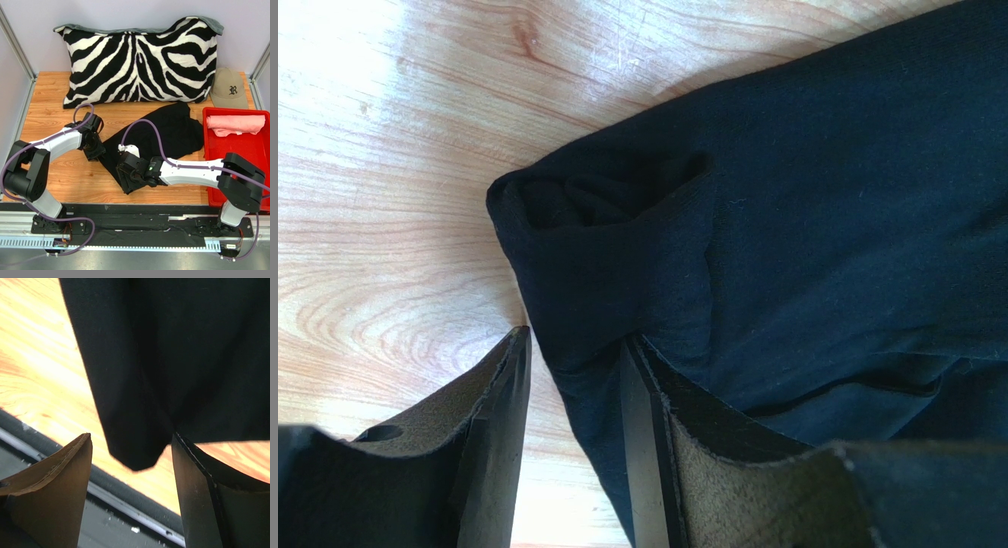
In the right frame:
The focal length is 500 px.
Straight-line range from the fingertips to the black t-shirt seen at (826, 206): 3.3 inches.
